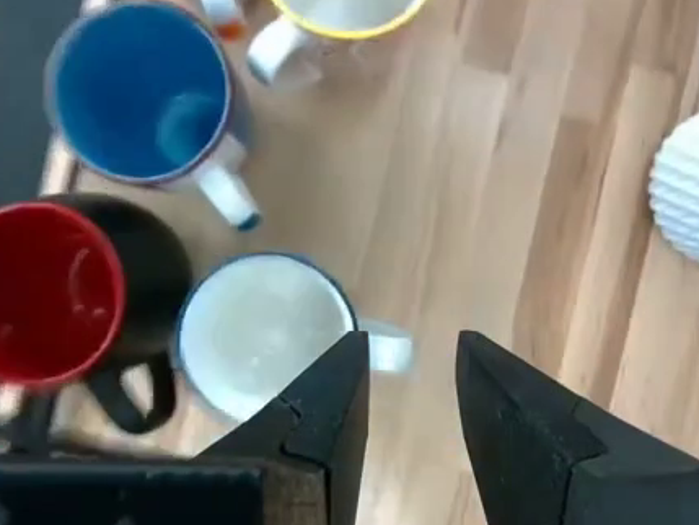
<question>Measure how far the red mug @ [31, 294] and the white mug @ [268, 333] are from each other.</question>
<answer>139 mm.</answer>
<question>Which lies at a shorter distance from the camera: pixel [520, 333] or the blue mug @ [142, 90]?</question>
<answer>The blue mug @ [142, 90].</answer>
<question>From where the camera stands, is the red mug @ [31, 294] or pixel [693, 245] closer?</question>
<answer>The red mug @ [31, 294].</answer>
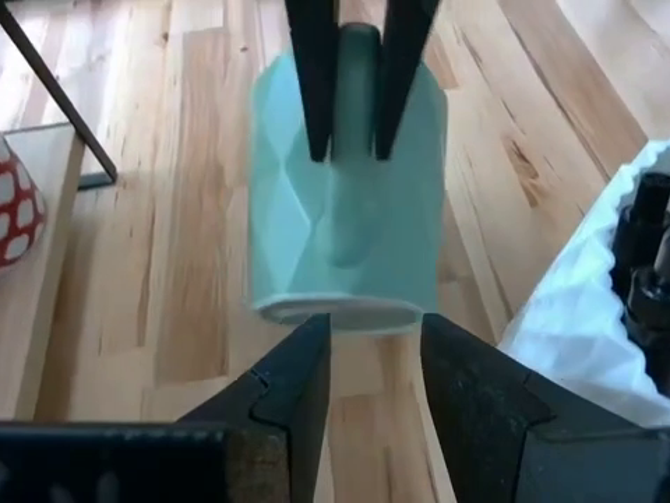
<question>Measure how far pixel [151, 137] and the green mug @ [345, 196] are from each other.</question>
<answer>228 mm.</answer>
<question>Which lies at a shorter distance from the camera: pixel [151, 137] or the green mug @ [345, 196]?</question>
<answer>The green mug @ [345, 196].</answer>
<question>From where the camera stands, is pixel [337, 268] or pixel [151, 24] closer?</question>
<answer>Pixel [337, 268].</answer>
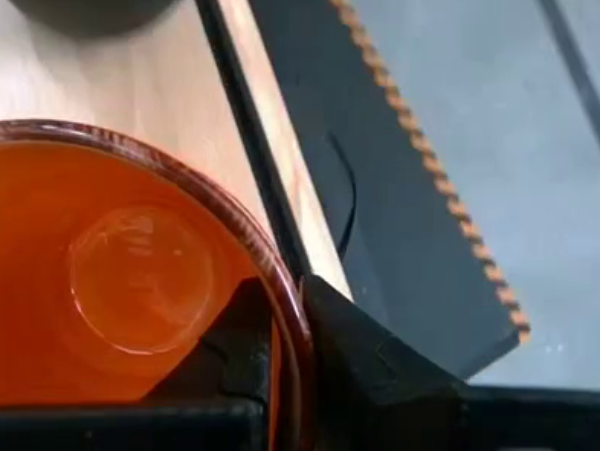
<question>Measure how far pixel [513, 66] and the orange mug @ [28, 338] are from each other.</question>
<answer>1570 mm.</answer>
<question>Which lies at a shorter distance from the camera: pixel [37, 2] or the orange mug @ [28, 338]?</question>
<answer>The orange mug @ [28, 338].</answer>
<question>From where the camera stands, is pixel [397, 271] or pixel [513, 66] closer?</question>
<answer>Pixel [397, 271].</answer>
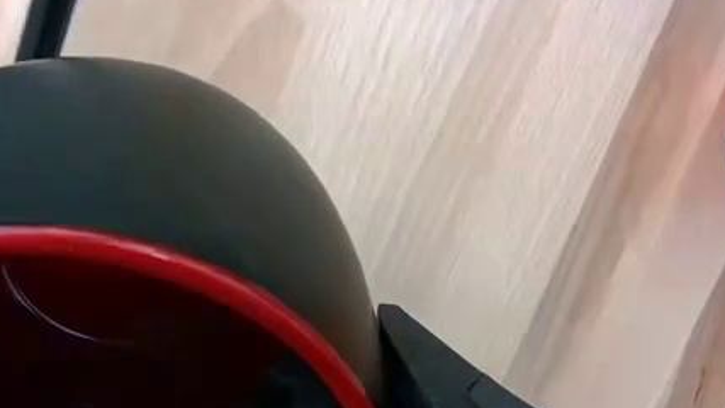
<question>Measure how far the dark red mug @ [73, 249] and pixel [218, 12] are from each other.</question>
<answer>146 mm.</answer>
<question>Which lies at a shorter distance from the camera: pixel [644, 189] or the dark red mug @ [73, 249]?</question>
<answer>The dark red mug @ [73, 249].</answer>
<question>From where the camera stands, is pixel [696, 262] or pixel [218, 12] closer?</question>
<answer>Pixel [218, 12].</answer>
